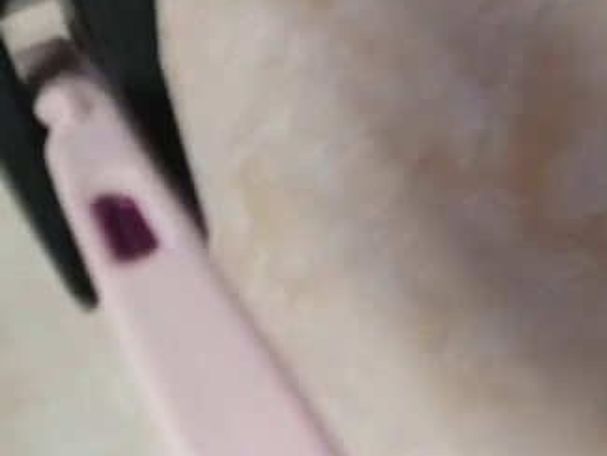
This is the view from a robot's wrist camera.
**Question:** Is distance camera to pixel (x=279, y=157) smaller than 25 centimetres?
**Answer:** no

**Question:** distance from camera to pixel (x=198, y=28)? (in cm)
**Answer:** 34.7 centimetres

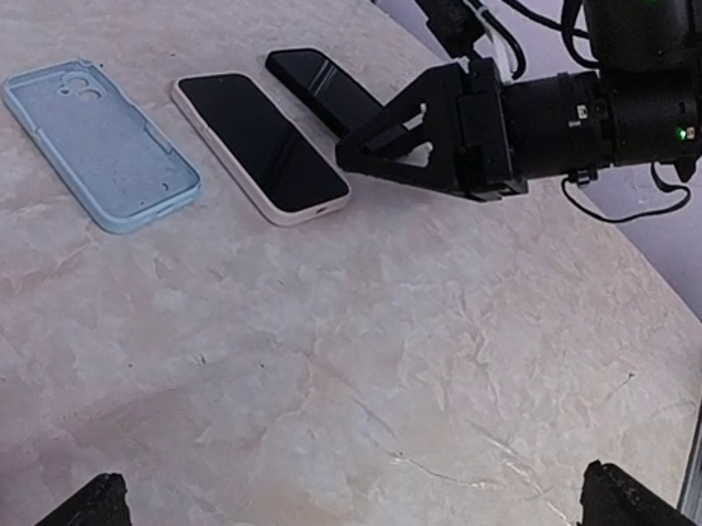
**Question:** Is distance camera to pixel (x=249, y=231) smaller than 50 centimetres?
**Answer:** yes

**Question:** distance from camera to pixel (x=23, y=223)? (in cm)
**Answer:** 25.0 centimetres

